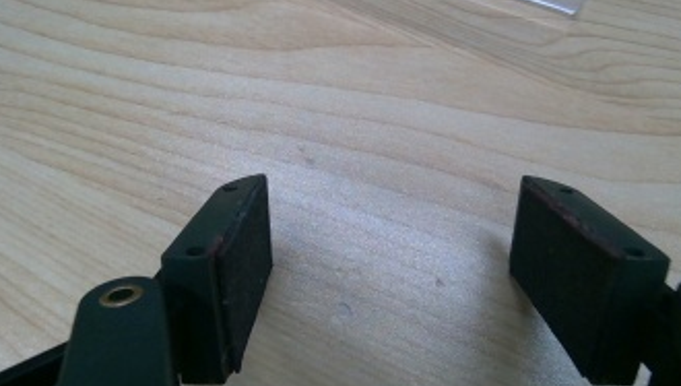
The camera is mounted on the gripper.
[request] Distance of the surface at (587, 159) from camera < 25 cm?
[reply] yes
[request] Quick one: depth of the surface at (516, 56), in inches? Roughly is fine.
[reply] about 6 in
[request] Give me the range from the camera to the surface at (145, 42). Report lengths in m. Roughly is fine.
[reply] about 0.15 m
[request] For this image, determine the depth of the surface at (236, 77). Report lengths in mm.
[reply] about 141 mm
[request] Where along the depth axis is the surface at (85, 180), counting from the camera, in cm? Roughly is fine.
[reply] about 12 cm
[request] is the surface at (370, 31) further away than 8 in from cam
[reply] no
